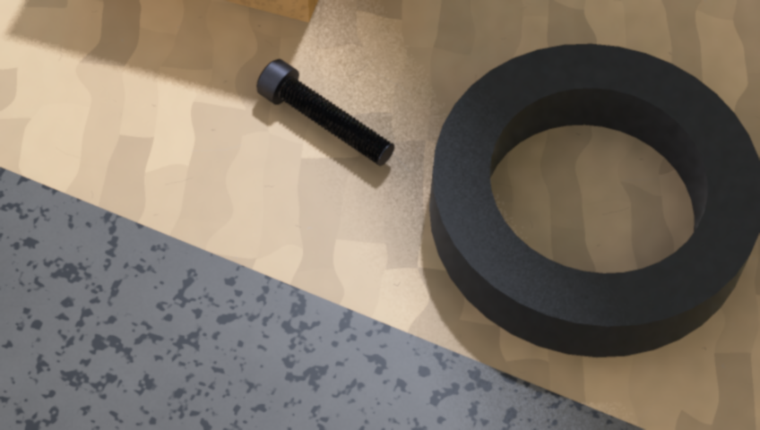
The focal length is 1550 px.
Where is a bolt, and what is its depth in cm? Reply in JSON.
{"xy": [321, 111], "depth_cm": 56.6}
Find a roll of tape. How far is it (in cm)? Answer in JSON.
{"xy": [633, 109], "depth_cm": 56.3}
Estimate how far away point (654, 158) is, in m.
0.57
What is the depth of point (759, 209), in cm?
53.4
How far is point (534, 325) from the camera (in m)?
0.52
